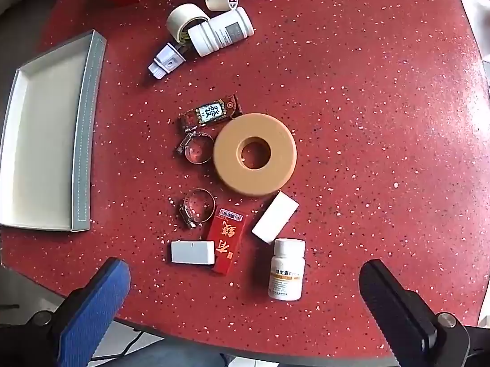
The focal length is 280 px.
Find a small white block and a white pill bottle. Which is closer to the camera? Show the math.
Small white block: at (283, 206), depth ≈ 27.4 cm
White pill bottle: at (288, 261), depth ≈ 24.6 cm
Compare the depths: 24.6 < 27.4
Closer: white pill bottle
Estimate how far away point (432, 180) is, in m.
0.25
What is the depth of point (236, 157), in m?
0.28
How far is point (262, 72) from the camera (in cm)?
30.1
